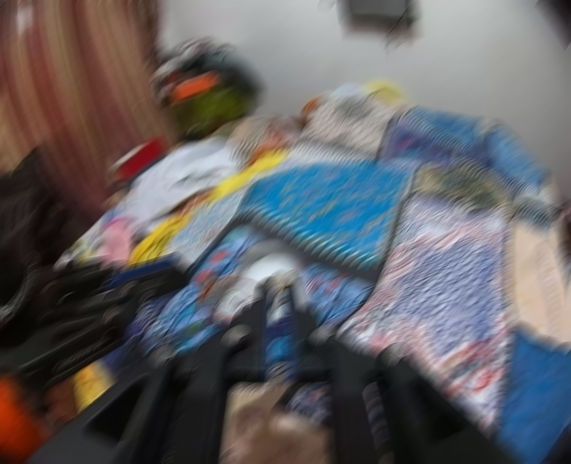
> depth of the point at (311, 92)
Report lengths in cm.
136.8
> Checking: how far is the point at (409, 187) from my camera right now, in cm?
36.4
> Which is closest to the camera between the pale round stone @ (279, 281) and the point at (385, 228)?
pale round stone @ (279, 281)
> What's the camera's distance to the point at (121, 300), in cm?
10.3
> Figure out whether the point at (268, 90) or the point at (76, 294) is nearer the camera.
point at (76, 294)
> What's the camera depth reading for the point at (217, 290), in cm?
22.0
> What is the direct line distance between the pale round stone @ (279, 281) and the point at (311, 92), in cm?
158.6
